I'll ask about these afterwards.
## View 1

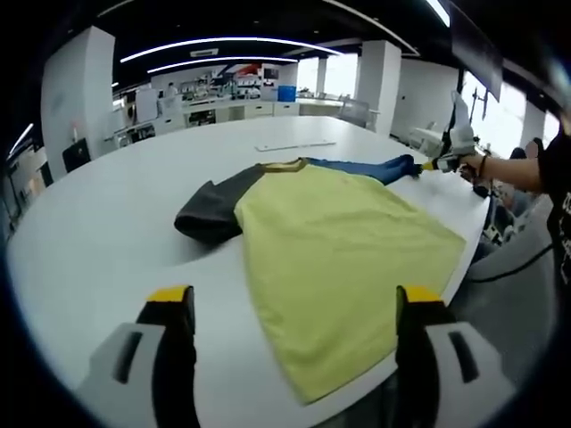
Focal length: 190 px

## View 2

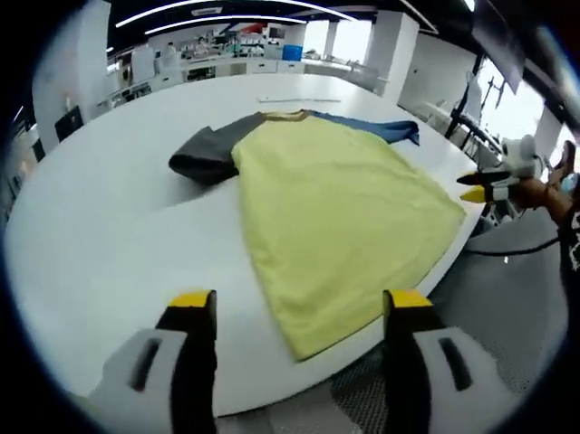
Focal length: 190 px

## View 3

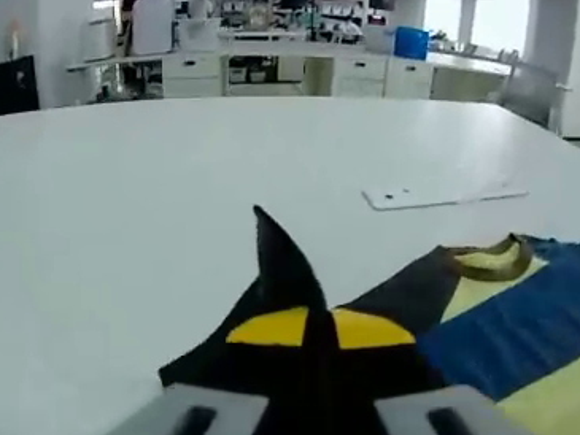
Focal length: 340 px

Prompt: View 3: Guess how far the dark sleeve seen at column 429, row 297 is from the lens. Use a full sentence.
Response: From the look of it, the dark sleeve seen at column 429, row 297 is 0.291 m from the camera.

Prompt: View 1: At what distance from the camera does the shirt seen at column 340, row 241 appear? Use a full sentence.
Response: The scene depth at the shirt seen at column 340, row 241 is 0.262 m.

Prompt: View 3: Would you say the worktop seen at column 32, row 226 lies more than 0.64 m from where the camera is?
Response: no

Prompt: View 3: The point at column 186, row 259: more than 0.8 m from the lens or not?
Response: no

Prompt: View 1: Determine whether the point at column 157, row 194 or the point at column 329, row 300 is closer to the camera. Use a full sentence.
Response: When the point at column 157, row 194 and the point at column 329, row 300 are compared by distance to the camera, the closer is the point at column 329, row 300.

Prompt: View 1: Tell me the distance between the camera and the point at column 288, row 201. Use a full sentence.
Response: Along the camera's viewing axis, the point at column 288, row 201 is 0.333 m out.

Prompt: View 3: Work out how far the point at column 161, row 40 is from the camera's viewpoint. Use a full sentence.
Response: In camera coordinates, the point at column 161, row 40 has a depth of 1.913 m.

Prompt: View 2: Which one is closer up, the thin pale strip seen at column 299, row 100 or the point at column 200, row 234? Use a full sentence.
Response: The nearer to the camera, of the thin pale strip seen at column 299, row 100 and the point at column 200, row 234, is the point at column 200, row 234.

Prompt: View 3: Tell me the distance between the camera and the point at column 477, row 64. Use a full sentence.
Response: The point at column 477, row 64 lies at roughly 2.824 m from the camera.

